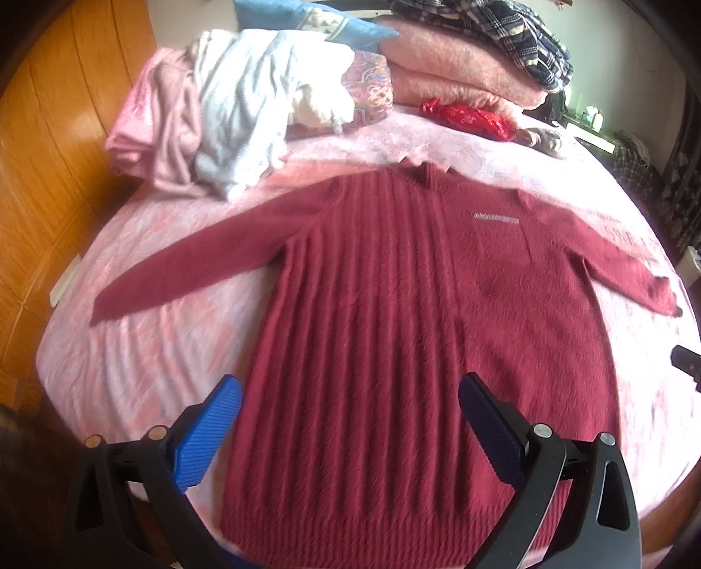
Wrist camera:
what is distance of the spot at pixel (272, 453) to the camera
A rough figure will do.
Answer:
22 cm
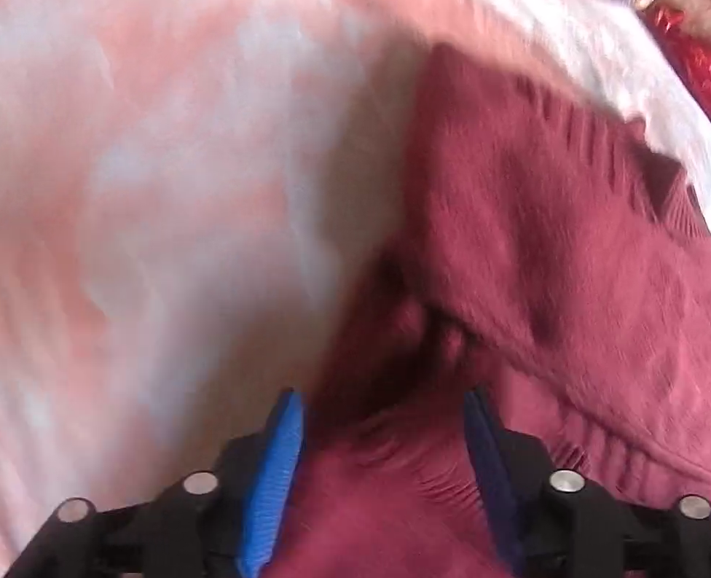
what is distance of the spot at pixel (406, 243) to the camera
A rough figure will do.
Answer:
19 cm
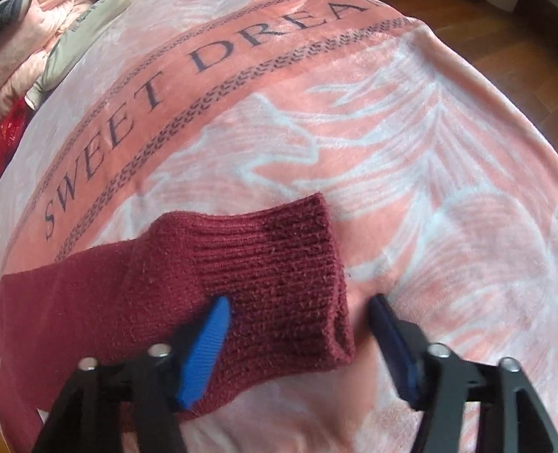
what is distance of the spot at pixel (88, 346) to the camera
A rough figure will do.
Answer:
10 cm
